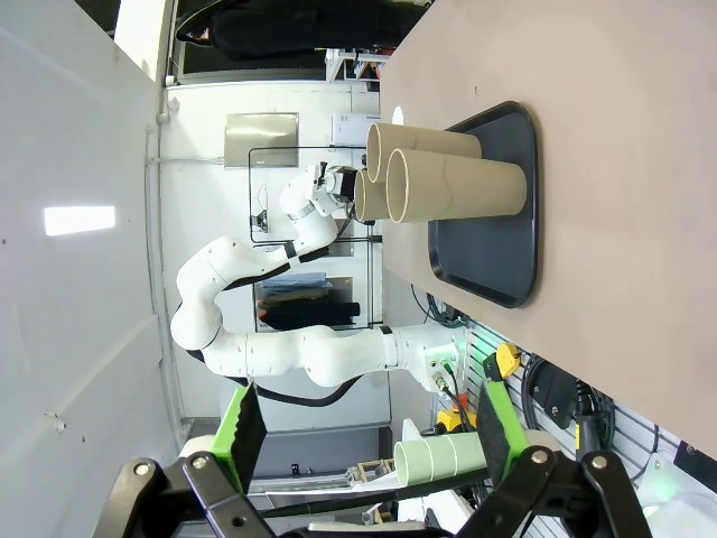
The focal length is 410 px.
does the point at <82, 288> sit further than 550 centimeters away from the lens No
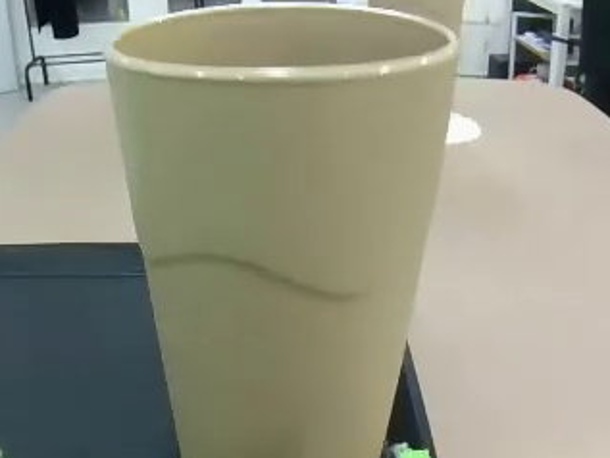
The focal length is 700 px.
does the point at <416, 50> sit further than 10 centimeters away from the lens Yes
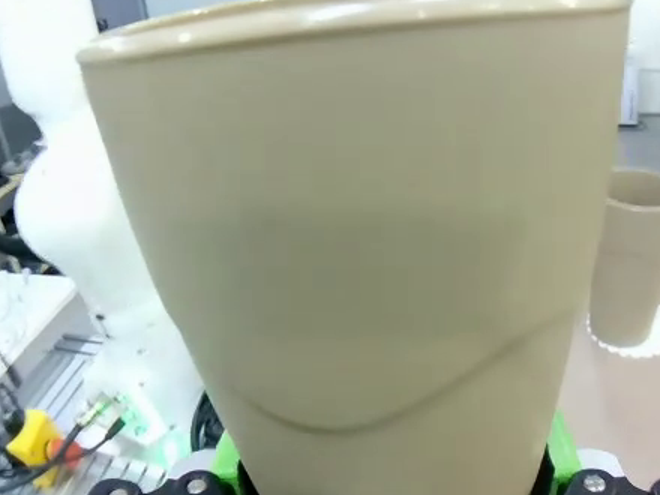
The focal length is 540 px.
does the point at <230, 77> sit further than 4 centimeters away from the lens Yes
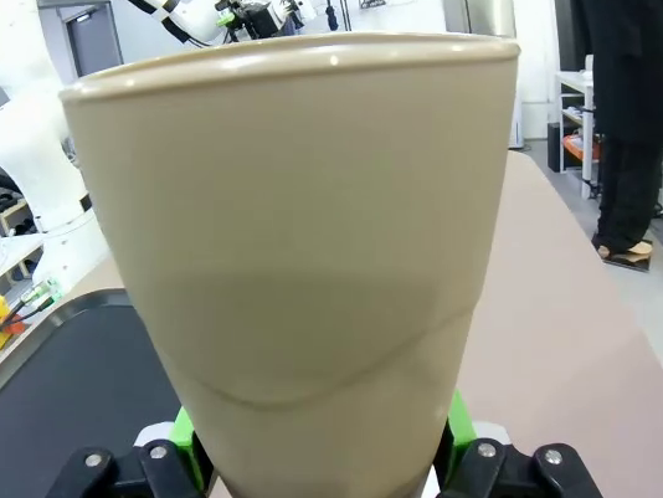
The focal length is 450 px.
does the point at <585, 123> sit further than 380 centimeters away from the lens No
